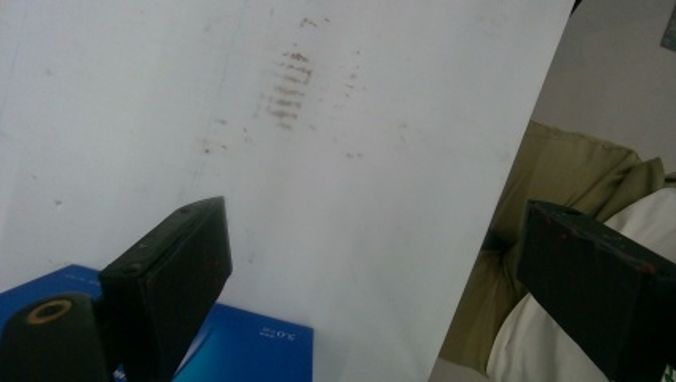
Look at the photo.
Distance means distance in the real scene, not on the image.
- I'd like to know the distance between the point at (x=21, y=250) and the point at (x=429, y=300).
- about 40.7 centimetres
- At what distance from the camera does the point at (x=428, y=18) appear?
- about 34.1 centimetres
- Taking depth into account, what's the distance between the point at (x=428, y=18) and the point at (x=493, y=207)?
- about 20.5 centimetres
- Depth estimate for the point at (x=429, y=300), please.
- about 36.7 centimetres
- hey which is further back, the point at (x=598, y=16) or the point at (x=493, y=207)
- the point at (x=598, y=16)
- In the actual world, the point at (x=598, y=16) is how far from the point at (x=394, y=159)?
- about 118.5 centimetres
